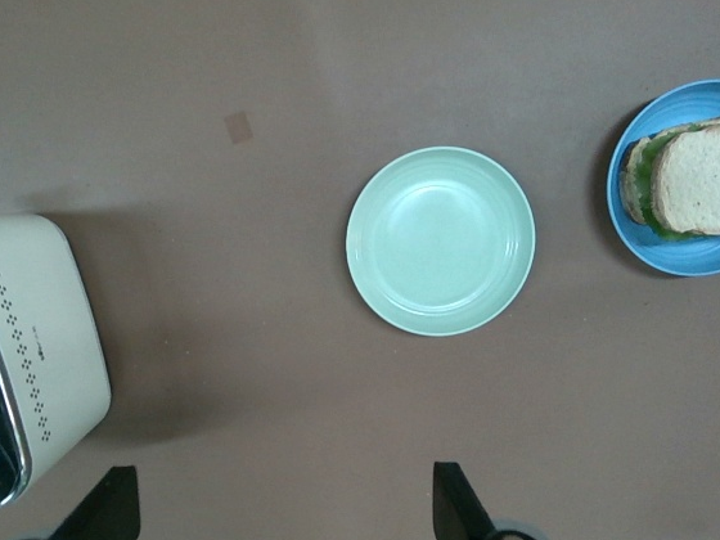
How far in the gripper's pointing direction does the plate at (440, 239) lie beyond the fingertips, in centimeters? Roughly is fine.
Roughly 39 cm.

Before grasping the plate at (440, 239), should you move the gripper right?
yes

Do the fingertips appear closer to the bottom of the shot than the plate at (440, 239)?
Yes.

